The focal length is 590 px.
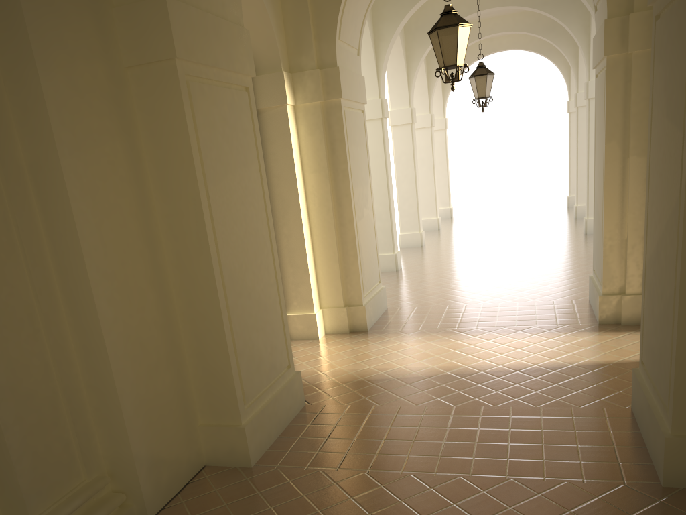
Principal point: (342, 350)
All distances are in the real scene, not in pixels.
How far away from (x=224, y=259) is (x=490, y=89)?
8.18m

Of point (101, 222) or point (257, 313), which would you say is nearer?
point (101, 222)

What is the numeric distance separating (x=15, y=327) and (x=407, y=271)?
11155 mm

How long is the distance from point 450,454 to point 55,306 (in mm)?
3527

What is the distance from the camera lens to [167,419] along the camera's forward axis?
5167mm

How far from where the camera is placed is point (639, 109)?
7.55 m

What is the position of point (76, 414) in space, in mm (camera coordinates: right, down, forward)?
(-2064, 486, 4537)

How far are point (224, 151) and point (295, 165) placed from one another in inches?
143

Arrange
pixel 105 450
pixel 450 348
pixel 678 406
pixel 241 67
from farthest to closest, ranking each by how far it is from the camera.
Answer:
pixel 450 348
pixel 241 67
pixel 105 450
pixel 678 406

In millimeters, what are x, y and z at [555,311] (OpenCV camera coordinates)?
(3441, -642, 9492)

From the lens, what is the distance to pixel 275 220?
914 centimetres

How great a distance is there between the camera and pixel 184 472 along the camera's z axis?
5.40 meters

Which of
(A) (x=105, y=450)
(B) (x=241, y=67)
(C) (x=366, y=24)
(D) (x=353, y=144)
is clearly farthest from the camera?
(C) (x=366, y=24)

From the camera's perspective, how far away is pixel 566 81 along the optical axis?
22.2m

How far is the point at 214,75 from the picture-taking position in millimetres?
5164

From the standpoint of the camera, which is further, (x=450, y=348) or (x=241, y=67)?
(x=450, y=348)

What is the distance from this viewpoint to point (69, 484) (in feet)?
14.8

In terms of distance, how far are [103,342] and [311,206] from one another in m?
5.42

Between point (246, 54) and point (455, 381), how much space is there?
4.22m

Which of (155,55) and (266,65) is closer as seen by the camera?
(155,55)

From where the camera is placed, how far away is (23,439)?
4.11 m

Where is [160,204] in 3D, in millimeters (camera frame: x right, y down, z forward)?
(-1567, -1255, 5037)

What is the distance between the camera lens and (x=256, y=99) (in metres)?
8.56
